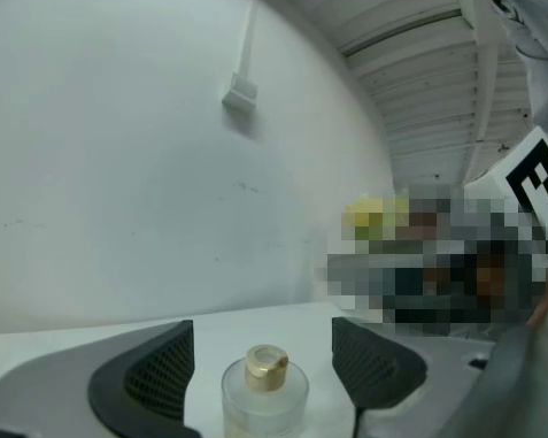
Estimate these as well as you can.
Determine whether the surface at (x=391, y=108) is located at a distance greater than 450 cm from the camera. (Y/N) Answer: N
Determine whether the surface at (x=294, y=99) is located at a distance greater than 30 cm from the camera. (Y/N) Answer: Y
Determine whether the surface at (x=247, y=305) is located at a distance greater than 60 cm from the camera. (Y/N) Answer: N
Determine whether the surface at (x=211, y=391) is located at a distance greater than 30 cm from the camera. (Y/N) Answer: N
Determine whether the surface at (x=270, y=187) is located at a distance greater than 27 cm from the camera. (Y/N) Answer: Y
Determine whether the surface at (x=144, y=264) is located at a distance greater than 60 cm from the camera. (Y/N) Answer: N
